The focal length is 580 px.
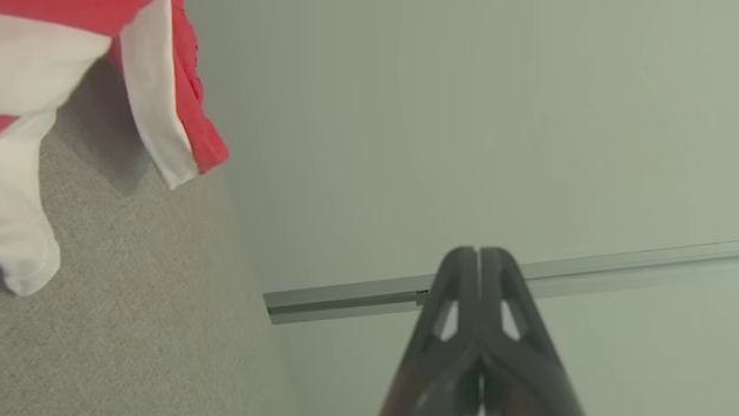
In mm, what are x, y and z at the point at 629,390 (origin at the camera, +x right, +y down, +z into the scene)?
(431, 310, 915)

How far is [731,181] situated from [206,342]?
0.680 metres

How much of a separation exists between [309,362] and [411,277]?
8.94 inches

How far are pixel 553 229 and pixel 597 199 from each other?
0.244ft

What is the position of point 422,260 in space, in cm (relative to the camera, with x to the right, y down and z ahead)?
(7.5, 7.6, 82.4)

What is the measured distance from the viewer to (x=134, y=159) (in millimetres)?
324

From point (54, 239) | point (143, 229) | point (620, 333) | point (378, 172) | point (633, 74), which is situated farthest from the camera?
point (620, 333)

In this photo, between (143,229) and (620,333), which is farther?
(620,333)

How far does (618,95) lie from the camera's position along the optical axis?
67.2 cm

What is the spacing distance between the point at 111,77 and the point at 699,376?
949mm

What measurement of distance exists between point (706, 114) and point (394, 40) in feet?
1.334

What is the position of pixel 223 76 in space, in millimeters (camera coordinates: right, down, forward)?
(-168, -154, 719)

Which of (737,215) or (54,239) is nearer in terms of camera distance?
(54,239)

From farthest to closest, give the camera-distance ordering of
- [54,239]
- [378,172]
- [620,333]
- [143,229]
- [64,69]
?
[620,333] > [378,172] > [143,229] > [54,239] > [64,69]

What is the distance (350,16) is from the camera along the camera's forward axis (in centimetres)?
66.6

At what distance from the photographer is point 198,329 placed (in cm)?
38.0

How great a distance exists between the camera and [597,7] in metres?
0.625

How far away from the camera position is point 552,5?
631mm

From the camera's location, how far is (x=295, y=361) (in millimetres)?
933

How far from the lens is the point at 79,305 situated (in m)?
0.270

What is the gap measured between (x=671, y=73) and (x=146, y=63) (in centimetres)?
61.7

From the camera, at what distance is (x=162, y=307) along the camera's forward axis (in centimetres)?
33.9
